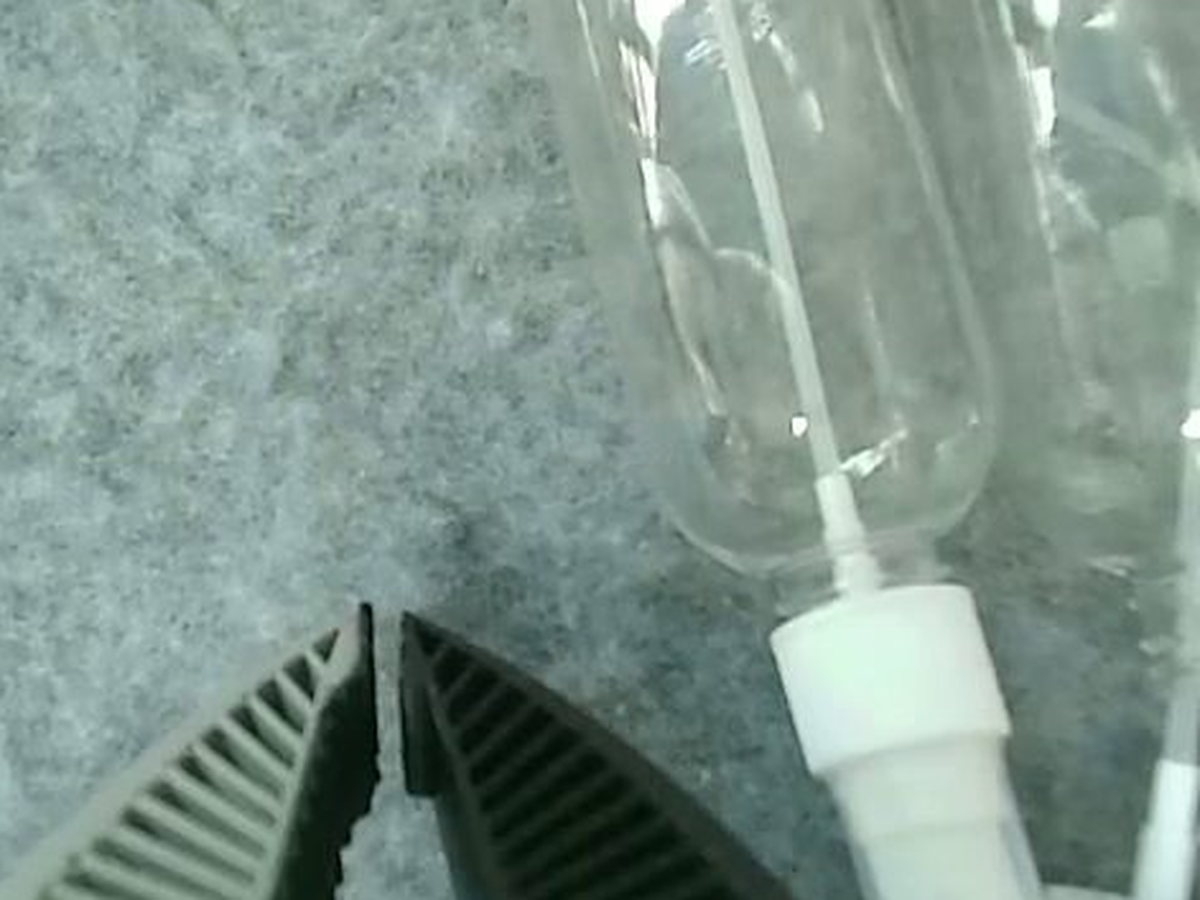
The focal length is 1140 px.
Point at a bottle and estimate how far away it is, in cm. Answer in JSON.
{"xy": [808, 376], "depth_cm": 14.8}
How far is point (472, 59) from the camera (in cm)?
16.9
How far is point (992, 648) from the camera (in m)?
0.154
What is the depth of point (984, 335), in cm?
15.2
